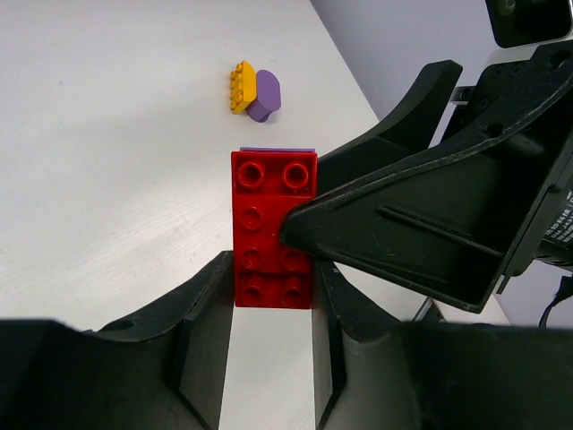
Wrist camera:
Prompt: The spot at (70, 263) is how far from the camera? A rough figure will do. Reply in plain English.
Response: Around 0.30 m.

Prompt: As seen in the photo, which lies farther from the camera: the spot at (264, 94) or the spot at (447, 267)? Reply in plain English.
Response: The spot at (264, 94) is further.

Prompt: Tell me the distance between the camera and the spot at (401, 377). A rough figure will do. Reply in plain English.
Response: About 0.04 m.

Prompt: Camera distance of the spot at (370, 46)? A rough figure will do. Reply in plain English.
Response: 0.65 m or so.

